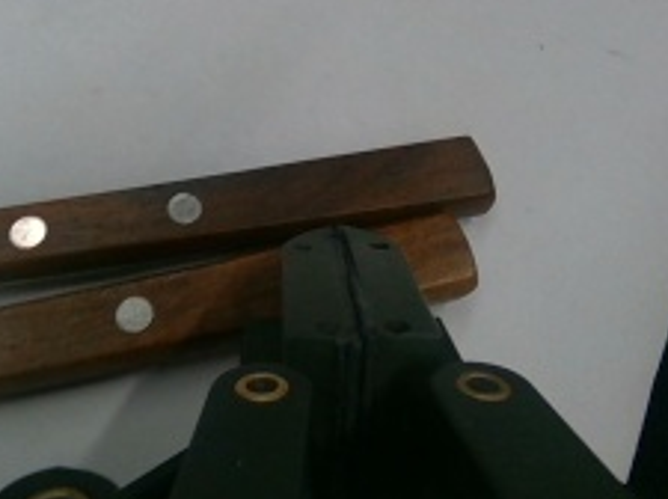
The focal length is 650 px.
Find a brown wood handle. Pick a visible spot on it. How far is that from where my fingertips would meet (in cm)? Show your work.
Where the fingertips would meet: at (331, 283), depth ≈ 11.4 cm
Brown wood handle: at (212, 215), depth ≈ 11.5 cm
Forward = object depth − fingertip depth = 11.5 − 11.4 = 0.1 cm
Right of the fingertips ≈ -2.1 cm
Down from the fingertips ≈ -1.2 cm
Distance = √(forward² + right² + down²) = √(0.1² + (-2.1)² + (-1.2)²) = 2.4 cm
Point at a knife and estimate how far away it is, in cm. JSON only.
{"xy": [93, 334], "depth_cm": 10.3}
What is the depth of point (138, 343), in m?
0.10
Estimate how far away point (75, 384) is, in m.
0.11
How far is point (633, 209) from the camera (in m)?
0.14
